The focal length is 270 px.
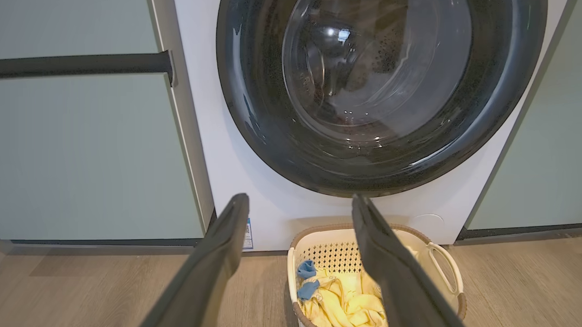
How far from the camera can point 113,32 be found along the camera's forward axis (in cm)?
38.7

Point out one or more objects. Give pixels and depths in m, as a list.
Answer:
- door (378,77): 0.449 m

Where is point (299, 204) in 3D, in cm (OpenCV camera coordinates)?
(2.0, 9.1, 58.1)

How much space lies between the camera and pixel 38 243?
2.387 ft

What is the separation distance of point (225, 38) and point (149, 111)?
19.2 cm

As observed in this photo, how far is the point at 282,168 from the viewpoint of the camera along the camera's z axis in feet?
1.59

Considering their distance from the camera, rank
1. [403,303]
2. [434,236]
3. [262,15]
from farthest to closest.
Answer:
1. [434,236]
2. [262,15]
3. [403,303]

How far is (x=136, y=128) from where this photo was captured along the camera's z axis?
474 mm

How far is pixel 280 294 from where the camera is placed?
0.60 m

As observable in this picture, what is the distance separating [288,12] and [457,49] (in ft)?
0.89

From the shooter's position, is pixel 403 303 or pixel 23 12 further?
pixel 23 12

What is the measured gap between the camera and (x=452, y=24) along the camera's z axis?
1.267 feet

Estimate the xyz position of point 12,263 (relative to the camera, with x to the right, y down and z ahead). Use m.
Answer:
(-0.762, 0.274, 0.711)

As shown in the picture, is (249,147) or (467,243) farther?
(467,243)

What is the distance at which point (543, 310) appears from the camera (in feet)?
1.78

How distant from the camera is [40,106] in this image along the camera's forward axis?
0.45 metres

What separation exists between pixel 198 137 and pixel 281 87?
0.635 ft

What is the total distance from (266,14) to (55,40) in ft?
1.04
